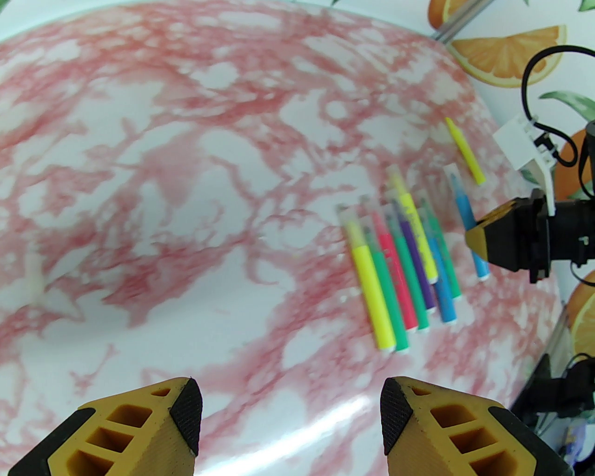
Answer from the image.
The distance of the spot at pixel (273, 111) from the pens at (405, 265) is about 0.196 m.
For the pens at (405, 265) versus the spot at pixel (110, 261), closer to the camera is the spot at pixel (110, 261).
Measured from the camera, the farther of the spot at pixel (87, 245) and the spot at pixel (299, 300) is the spot at pixel (299, 300).
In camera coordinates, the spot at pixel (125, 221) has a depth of 0.211 m.
